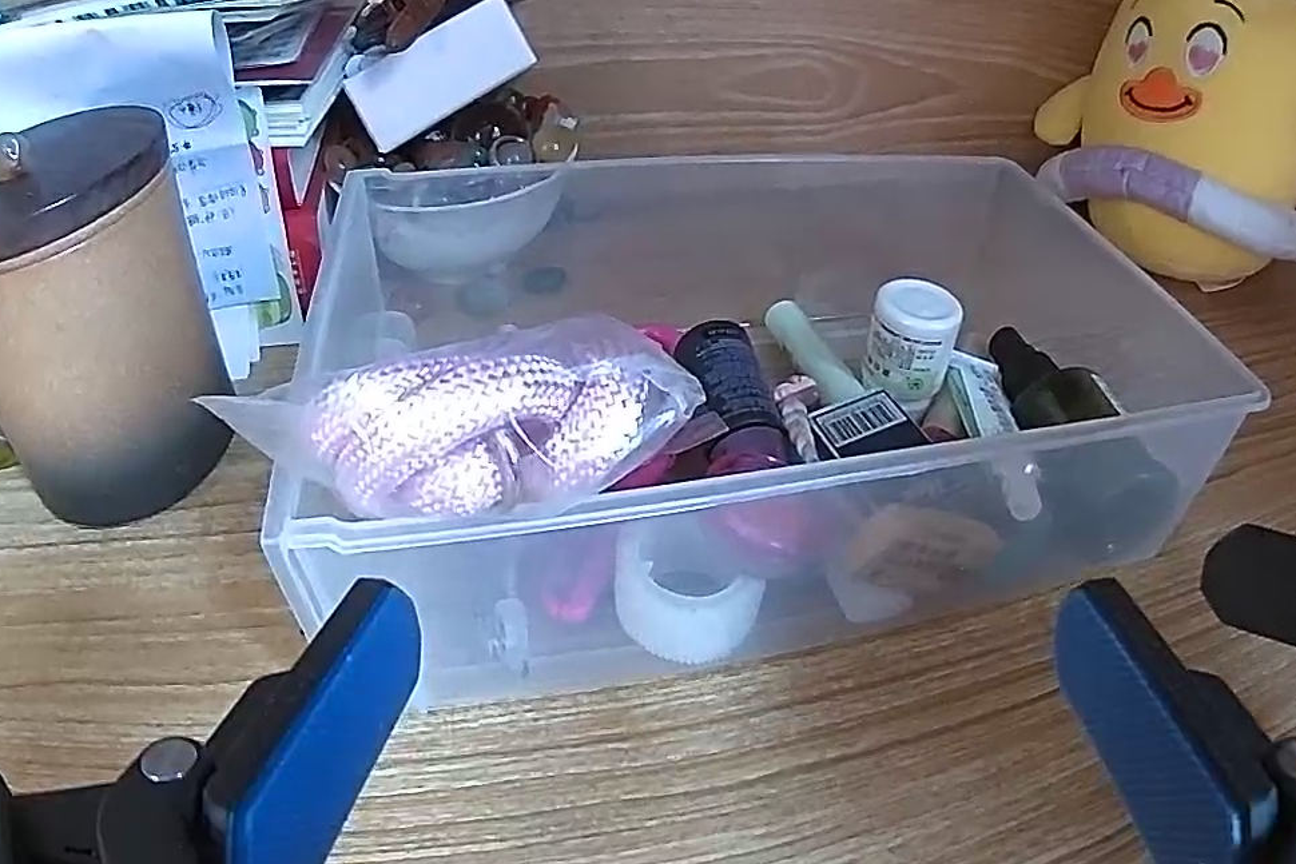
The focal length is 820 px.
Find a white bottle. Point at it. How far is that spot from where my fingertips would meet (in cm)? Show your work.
Where the fingertips would meet: at (737, 577), depth ≈ 13.1 cm
White bottle: at (914, 341), depth ≈ 25.5 cm
Ahead = object depth - fingertip depth = 25.5 - 13.1 = 12.4 cm
Right of the fingertips ≈ 5.5 cm
Down from the fingertips ≈ -4.2 cm
Straight-line distance = √(ahead² + right² + down²) = √(12.4² + 5.5² + (-4.2)²) = 14.2 cm
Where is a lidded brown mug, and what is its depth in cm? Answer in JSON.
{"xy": [72, 314], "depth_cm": 16.7}
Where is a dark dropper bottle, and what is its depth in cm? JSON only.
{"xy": [1048, 387], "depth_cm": 25.8}
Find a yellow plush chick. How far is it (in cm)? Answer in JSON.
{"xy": [1208, 140], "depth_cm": 33.8}
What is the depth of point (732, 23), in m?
0.384
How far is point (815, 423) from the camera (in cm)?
24.9
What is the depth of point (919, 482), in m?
0.174
